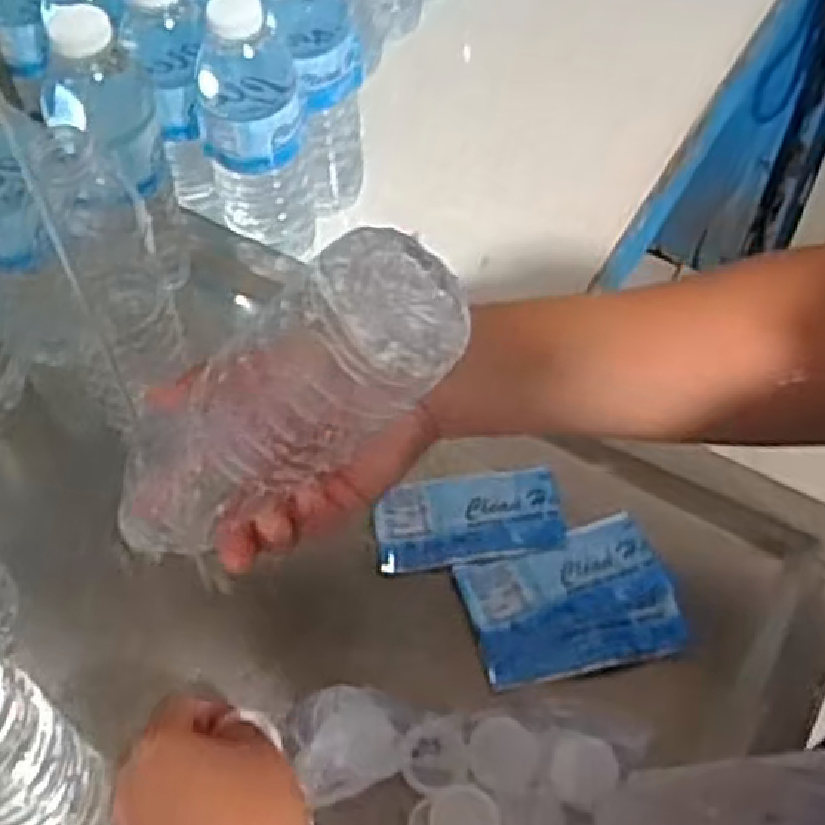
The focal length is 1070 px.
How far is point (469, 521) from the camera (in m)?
0.57
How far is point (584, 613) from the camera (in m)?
0.54
